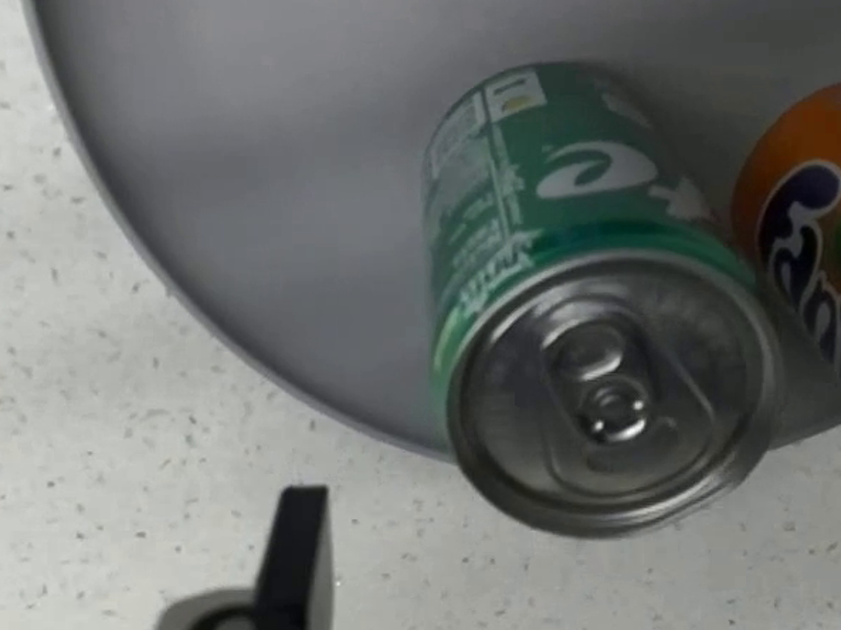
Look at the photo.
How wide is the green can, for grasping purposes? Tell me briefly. The green can is approximately 4.8 centimeters in width.
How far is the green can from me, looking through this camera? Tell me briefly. Relative to the camera, the green can sits at a depth of 16.0 centimeters.
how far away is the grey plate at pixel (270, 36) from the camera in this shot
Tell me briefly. The camera is separated from the grey plate at pixel (270, 36) by 23.0 centimeters.
